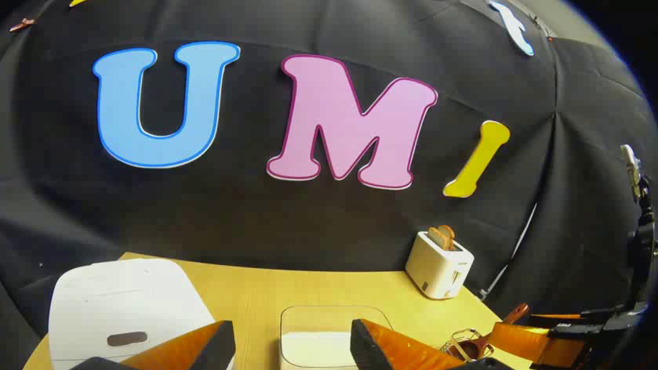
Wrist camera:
**The spot at pixel (x=244, y=26) is how far from the camera?**
15.5in

**From where the camera is, is the spot at pixel (x=383, y=297) the more distant one compared to the spot at pixel (x=86, y=160)? True or false?**
True

**Which one is more distant from the lens: the spot at pixel (x=222, y=219) or the spot at pixel (x=299, y=81)?**
The spot at pixel (x=222, y=219)

**Checking: how far is the spot at pixel (x=176, y=85) from my camera right now?**
16.0in

